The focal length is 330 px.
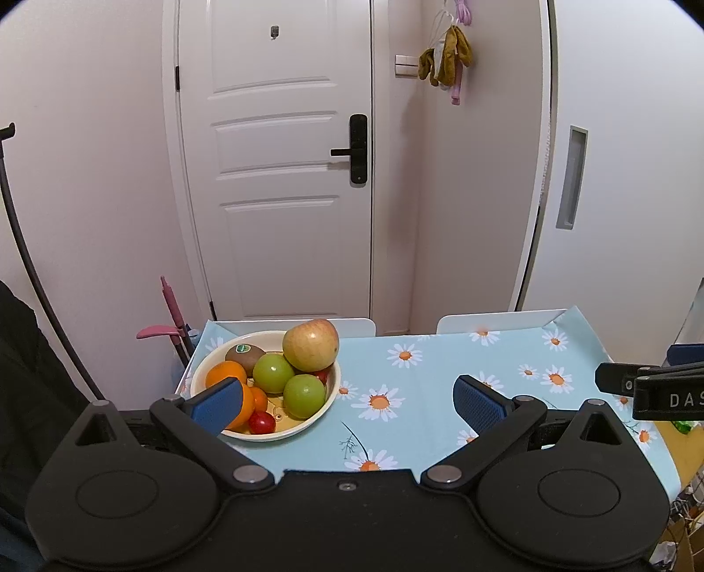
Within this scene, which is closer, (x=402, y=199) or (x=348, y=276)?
(x=402, y=199)

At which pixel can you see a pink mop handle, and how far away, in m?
(172,308), 0.601 m

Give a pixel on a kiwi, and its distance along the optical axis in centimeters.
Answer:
(243,355), 43.9 centimeters

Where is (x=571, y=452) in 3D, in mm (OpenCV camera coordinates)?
(53, 35, 59)

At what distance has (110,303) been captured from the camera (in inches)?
31.48

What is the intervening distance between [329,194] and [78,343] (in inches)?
41.02

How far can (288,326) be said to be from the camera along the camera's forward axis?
1.702ft

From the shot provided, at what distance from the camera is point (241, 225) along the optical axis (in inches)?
51.64

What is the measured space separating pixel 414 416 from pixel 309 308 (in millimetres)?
1185

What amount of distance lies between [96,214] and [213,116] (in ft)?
2.059

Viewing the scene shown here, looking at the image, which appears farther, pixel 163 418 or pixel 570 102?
pixel 570 102

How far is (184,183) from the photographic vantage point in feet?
3.882

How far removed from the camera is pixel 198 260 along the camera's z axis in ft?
4.505

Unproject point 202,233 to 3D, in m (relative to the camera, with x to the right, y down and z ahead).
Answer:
(-0.637, -0.310, 1.316)

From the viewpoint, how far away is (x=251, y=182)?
4.008 feet

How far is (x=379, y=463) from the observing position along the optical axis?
13.54 inches

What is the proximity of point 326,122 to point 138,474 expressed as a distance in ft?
4.223

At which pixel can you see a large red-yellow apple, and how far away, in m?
(311, 344), 0.401 m

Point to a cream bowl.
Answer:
[328, 403]

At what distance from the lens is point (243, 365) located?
0.434 meters

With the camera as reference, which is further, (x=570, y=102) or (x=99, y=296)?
(x=99, y=296)
